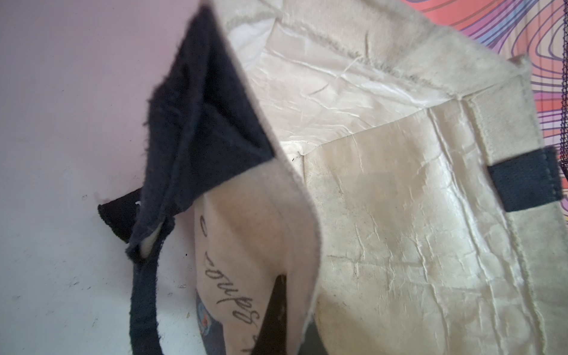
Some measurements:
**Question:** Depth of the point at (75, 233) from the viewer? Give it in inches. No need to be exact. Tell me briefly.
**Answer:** The z-distance from the camera to the point at (75, 233) is 6 in.

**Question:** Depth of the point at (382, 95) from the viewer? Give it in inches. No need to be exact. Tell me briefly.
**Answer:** The z-distance from the camera to the point at (382, 95) is 5 in.

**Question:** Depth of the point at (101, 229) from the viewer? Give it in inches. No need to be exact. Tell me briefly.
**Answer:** The z-distance from the camera to the point at (101, 229) is 7 in.

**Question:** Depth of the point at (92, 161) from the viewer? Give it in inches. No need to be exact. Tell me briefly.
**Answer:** The z-distance from the camera to the point at (92, 161) is 7 in.

